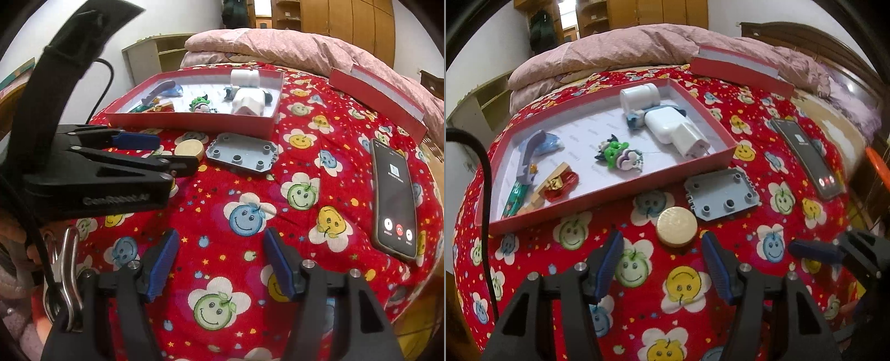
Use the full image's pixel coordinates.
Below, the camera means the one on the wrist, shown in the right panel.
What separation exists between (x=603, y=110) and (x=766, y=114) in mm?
278

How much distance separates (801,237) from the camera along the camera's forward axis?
0.398ft

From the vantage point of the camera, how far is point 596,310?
96 millimetres

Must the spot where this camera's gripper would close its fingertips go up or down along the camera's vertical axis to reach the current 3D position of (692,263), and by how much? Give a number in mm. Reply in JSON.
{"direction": "down", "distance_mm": 21}

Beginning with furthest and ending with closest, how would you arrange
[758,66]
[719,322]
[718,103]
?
[758,66], [718,103], [719,322]

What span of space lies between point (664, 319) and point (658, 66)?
0.733 meters

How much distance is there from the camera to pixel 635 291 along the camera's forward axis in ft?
0.348

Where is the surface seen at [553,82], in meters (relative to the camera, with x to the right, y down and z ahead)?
(-0.449, -0.449, 0.502)

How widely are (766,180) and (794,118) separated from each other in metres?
0.215

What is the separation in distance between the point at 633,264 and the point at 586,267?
5.0cm

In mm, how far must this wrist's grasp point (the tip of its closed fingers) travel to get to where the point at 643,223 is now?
17

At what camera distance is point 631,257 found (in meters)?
0.120

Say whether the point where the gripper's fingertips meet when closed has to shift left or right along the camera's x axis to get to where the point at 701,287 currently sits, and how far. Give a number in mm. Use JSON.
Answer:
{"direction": "right", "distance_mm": 30}

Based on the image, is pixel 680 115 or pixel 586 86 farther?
pixel 586 86

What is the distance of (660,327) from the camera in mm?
90

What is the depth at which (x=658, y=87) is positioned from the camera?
0.759 feet

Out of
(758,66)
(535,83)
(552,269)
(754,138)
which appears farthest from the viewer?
(535,83)

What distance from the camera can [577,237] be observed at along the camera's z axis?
127 mm

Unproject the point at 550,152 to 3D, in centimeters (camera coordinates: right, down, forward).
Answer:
(-14.3, -4.8, 18.1)

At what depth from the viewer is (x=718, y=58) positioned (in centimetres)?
39.5

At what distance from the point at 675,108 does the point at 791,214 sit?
181 mm

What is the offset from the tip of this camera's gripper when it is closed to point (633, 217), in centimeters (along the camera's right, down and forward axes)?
(-2.2, -1.1, 0.7)

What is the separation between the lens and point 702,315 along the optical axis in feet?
0.310

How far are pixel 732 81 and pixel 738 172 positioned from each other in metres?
0.321

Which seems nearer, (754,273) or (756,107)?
(754,273)

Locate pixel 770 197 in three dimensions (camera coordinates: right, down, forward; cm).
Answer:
(11.0, 0.8, 14.7)

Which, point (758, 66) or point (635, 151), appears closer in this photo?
point (635, 151)
